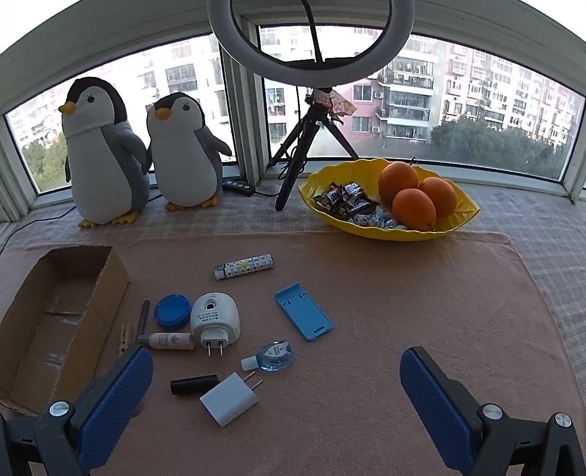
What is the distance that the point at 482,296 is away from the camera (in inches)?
13.64

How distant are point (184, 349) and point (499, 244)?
51.7 centimetres

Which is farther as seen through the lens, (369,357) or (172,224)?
(172,224)

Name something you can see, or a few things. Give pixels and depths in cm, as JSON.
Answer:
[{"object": "small blue bottle", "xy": [274, 355], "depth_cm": 28.5}, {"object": "blue phone stand", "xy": [303, 318], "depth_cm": 33.6}, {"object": "white tube", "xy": [172, 341], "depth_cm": 29.7}, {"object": "patterned lighter", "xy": [244, 266], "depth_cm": 39.5}, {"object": "black tube", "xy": [194, 385], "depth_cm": 26.2}, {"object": "blue round lid", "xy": [172, 311], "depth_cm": 33.5}]

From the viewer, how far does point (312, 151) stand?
612 millimetres

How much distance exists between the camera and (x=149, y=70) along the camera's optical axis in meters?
0.461

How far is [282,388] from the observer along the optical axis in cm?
27.3

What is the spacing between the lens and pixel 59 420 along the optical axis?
4.9 cm

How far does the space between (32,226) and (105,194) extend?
0.335 m

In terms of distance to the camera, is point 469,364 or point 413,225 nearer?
point 469,364

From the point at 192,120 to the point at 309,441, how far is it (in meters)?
0.478

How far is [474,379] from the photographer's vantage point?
0.259 m

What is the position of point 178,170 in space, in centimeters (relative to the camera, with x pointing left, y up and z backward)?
(19.7, 12.1, -47.8)

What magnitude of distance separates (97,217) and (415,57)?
70.2 cm

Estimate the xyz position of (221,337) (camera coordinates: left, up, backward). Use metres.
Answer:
(0.072, -0.101, -0.279)

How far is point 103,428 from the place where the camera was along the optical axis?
2.29 inches

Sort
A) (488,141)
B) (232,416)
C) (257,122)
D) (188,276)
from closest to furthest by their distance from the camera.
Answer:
(232,416) → (188,276) → (257,122) → (488,141)

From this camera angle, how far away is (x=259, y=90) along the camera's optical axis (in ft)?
1.594
